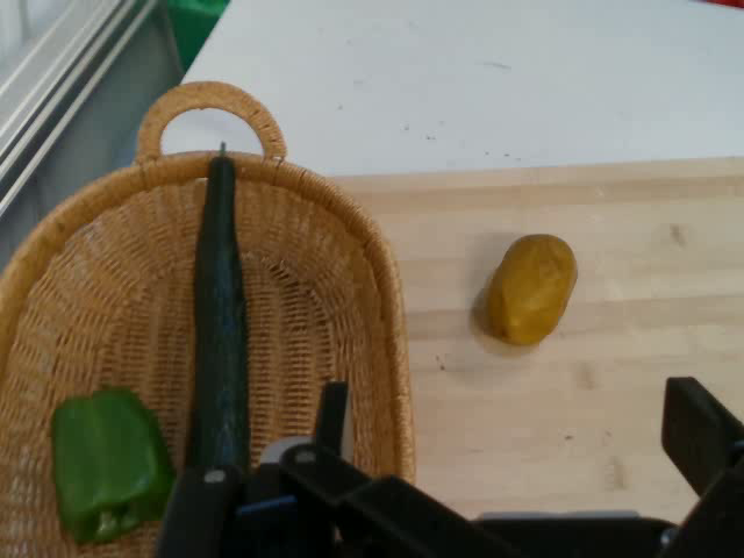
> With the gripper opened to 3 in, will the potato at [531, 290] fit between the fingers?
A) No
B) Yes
B
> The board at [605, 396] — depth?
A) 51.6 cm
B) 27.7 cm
A
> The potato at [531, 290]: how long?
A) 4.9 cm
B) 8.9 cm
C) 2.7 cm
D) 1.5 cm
B
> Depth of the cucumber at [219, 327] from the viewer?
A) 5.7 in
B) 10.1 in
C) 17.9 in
C
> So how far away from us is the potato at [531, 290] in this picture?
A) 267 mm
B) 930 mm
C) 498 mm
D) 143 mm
C
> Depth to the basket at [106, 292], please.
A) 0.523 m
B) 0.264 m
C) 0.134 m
A
